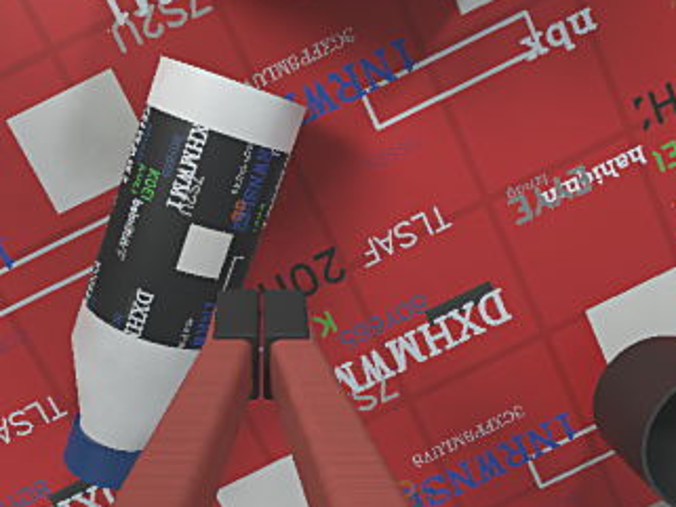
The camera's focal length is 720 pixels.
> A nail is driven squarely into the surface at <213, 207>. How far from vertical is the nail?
About 13°
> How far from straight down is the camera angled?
About 16°
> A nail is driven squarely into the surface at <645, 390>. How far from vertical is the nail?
About 88°
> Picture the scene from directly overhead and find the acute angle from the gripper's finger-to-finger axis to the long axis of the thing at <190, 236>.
About 71°
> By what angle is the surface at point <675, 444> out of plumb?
About 90°
